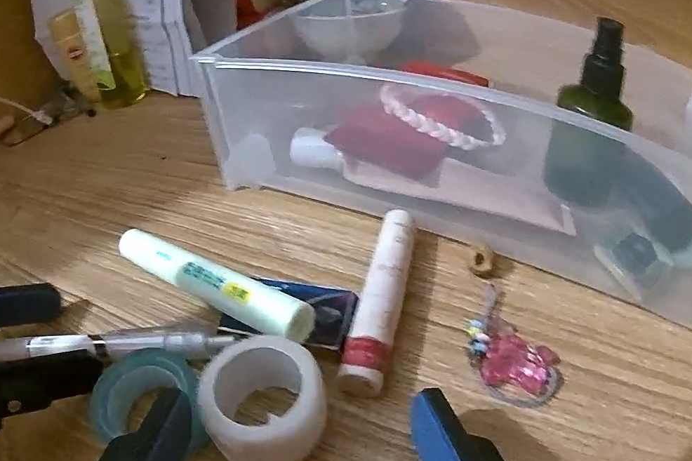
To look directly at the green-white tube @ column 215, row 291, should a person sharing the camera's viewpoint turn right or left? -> left
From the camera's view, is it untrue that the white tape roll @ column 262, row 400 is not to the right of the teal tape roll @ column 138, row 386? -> yes
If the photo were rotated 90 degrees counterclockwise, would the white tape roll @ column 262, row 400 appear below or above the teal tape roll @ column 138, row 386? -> above
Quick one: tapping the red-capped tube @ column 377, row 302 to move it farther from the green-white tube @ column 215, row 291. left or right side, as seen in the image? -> left
